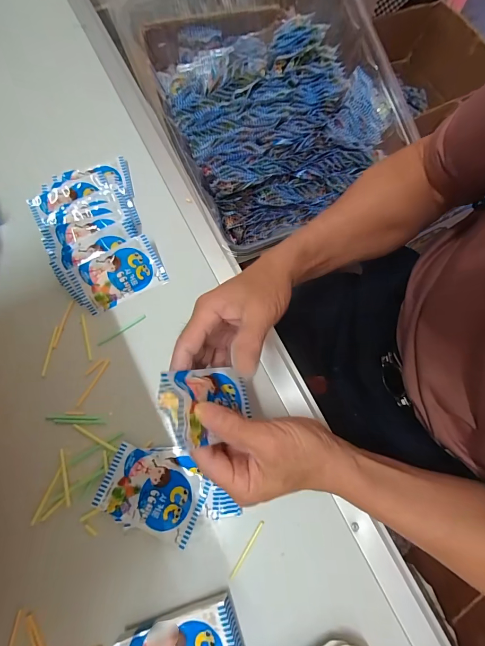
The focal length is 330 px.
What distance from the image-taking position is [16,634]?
30.8 cm

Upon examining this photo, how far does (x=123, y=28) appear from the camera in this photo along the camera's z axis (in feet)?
1.595

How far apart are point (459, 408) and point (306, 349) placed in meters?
0.269

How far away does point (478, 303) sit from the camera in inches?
10.04

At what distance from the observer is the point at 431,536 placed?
256 mm

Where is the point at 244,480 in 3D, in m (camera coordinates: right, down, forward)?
(0.002, 0.124, 0.256)

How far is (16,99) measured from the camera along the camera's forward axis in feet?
1.986

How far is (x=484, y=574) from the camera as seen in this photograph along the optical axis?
0.253m

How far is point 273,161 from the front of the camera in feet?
1.710

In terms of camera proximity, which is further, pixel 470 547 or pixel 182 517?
pixel 182 517

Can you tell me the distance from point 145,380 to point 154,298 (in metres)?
0.102

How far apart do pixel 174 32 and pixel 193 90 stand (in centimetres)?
18.4

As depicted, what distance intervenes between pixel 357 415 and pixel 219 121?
1.601 feet

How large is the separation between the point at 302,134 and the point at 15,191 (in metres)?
0.609

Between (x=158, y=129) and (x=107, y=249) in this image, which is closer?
(x=107, y=249)

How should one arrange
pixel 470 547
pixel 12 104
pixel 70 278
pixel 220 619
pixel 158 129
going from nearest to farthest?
pixel 470 547
pixel 220 619
pixel 70 278
pixel 158 129
pixel 12 104

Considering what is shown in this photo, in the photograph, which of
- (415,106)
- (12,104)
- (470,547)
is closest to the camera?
(470,547)

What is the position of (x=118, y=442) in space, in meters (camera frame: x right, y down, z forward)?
(-0.135, 0.130, 0.354)

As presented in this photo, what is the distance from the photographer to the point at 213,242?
0.429m

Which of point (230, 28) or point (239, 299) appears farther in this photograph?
point (230, 28)

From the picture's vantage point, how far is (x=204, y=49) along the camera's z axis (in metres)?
0.632

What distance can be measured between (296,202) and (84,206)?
0.310 m

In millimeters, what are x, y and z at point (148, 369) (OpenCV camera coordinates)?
(-110, 54, 382)
